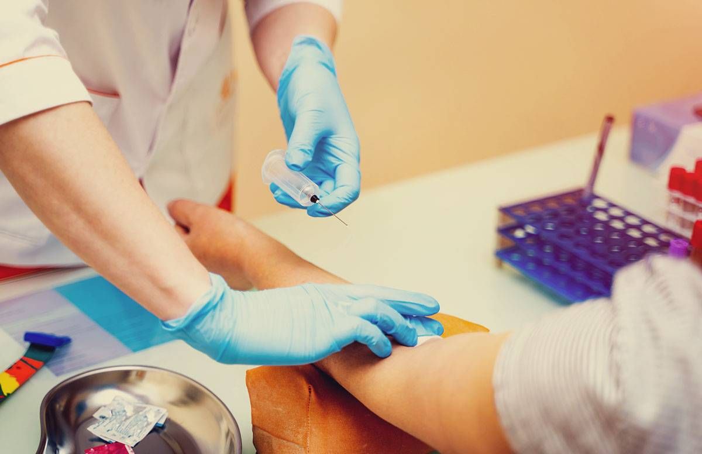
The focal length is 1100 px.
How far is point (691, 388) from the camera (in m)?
0.674
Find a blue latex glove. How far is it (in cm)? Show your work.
Pixel: (302, 320)
Edges: (165, 327), (436, 310)
Apparent size = √((436 − 165)² + (327 − 310)²) = 272 px
Actual size ≈ 21.4 cm
Distance = focal length × actual size ÷ apparent size = 1100 × 21.4 ÷ 272 = 86.5 cm
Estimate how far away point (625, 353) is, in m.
0.690
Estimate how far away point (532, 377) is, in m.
0.723
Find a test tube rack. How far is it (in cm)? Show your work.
Pixel: (575, 242)
Edges: (498, 240), (678, 236)
Apparent size = √((678 − 498)² + (240 − 236)²) = 180 px
Actual size ≈ 18.1 cm
Distance = focal length × actual size ÷ apparent size = 1100 × 18.1 ÷ 180 = 110.6 cm
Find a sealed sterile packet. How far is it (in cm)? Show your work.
Pixel: (126, 421)
Edges: (88, 427), (167, 415)
Apparent size = √((167 − 88)² + (427 − 415)²) = 80 px
Actual size ≈ 6.4 cm
Distance = focal length × actual size ÷ apparent size = 1100 × 6.4 ÷ 80 = 88.0 cm
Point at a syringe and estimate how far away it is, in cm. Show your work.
Pixel: (291, 181)
Edges: (264, 159), (347, 224)
Apparent size = √((347 − 264)² + (224 − 159)²) = 105 px
Actual size ≈ 9.5 cm
Distance = focal length × actual size ÷ apparent size = 1100 × 9.5 ÷ 105 = 99.5 cm
